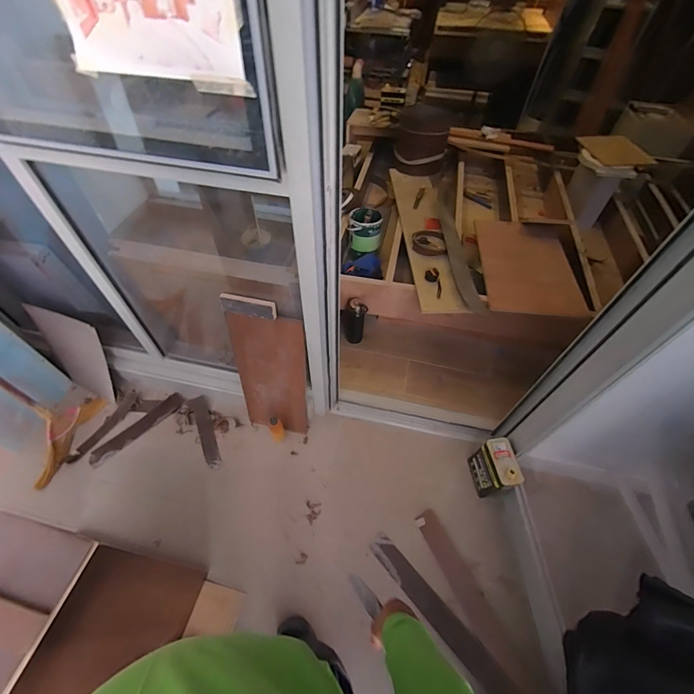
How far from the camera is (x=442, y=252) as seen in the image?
5.072ft

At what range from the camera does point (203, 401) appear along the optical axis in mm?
1525

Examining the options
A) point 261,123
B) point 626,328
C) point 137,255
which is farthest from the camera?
point 137,255

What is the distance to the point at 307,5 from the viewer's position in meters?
0.51

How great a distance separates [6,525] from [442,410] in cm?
138.9

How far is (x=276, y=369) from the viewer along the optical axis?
1244 mm

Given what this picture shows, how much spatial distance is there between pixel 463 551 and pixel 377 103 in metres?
2.54

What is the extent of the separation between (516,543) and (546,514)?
0.26 m

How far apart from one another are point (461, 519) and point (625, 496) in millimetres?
548

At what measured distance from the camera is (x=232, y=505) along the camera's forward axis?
4.231 ft

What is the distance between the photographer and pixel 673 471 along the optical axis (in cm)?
104.4

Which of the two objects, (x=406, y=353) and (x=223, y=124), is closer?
(x=223, y=124)

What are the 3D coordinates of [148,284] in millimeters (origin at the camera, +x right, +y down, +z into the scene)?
(-955, -301, 1633)

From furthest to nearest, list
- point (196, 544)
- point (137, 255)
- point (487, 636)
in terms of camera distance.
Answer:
point (137, 255)
point (196, 544)
point (487, 636)

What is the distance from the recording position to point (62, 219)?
976mm

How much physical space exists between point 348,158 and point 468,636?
2276 mm

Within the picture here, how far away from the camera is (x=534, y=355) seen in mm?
1391

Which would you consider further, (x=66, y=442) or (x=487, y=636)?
(x=66, y=442)

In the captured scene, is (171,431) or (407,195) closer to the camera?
(171,431)

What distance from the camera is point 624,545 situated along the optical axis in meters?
1.04

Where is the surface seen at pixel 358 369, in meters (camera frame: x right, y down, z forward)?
(0.054, 0.112, 1.653)

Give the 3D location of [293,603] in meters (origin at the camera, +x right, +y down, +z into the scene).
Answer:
(-0.178, 0.852, 1.129)

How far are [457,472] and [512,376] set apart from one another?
463 mm
